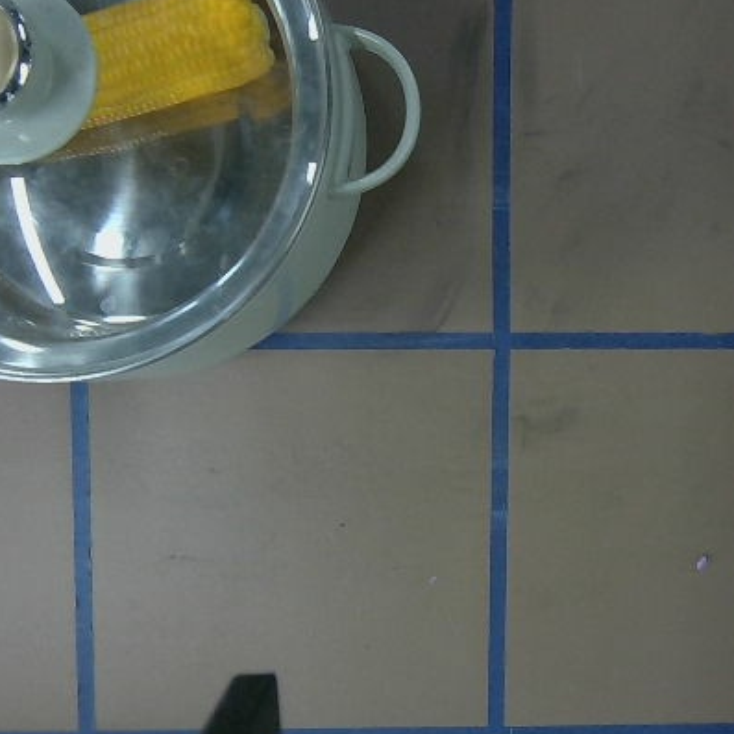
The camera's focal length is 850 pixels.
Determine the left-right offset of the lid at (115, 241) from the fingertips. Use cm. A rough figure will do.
left 18cm

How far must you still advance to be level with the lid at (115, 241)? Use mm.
243mm

